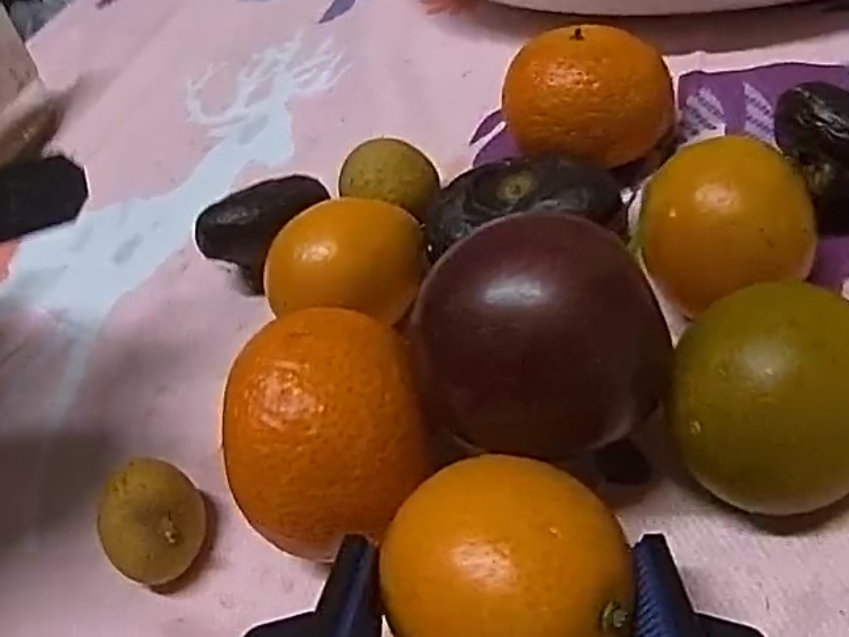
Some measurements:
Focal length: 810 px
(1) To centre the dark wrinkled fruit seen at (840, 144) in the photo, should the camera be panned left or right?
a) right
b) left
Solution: a
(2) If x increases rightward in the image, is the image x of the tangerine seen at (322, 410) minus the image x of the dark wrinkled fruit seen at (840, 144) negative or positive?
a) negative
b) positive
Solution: a
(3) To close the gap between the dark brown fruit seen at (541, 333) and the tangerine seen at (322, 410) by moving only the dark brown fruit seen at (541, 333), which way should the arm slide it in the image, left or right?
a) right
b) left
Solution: b
